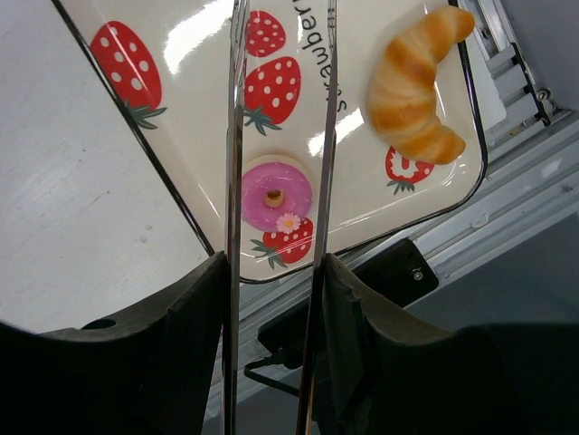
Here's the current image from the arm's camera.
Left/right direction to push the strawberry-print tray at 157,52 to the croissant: right.
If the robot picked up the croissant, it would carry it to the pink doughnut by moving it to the left in the frame.
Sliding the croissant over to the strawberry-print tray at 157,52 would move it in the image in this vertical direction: up.
